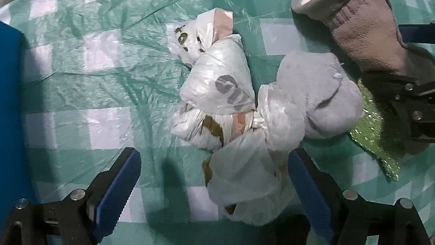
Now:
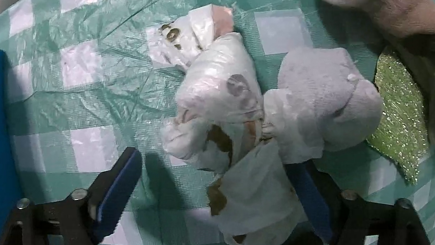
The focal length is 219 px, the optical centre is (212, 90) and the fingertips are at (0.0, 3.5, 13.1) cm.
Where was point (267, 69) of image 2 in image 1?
[267, 67]
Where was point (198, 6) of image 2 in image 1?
[209, 9]
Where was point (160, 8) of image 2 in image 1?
[180, 7]
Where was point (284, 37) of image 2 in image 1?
[284, 41]
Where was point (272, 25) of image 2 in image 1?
[274, 31]
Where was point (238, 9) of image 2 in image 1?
[247, 15]
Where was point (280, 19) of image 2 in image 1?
[281, 26]
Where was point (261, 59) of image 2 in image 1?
[263, 59]
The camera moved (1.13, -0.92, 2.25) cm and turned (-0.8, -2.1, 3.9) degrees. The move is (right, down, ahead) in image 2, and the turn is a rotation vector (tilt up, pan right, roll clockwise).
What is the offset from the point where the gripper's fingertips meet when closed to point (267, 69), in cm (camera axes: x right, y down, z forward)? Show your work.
Match in image 1: (267, 67)
Lens distortion: small
Corrected for the turn = (267, 67) rotated by (0.8, 2.1, -3.9) degrees = (274, 60)
Parallax in y = 60 − 69 = -9 px, too small to triangulate
Depth by eye ≈ 13.6 cm
Right of the camera = (x − centre x) × depth ÷ focal length = (267 − 212) × 13.6 ÷ 219 = 3.4 cm
Down from the camera = (y − centre y) × depth ÷ focal length = (69 − 90) × 13.6 ÷ 219 = -1.3 cm
From the fingertips = (right, down, depth) − fingertips = (3.4, -1.3, 13.6) − (0.0, 3.5, 13.1) = (3.4, -4.8, 0.5) cm
If I closed now, would that point be between the fingertips? no
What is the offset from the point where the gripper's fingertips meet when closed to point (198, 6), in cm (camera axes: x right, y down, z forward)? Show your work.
Match in image 1: (209, 9)
Lens distortion: too large to triangulate
Depth by eye ≈ 13.7 cm
Right of the camera ≈ -1.0 cm
Down from the camera ≈ -5.6 cm
From the fingertips = (right, down, depth) − fingertips = (-1.0, -5.6, 13.7) − (0.0, 3.5, 13.1) = (-1.0, -9.1, 0.6) cm
If I closed now, would that point be between the fingertips? no
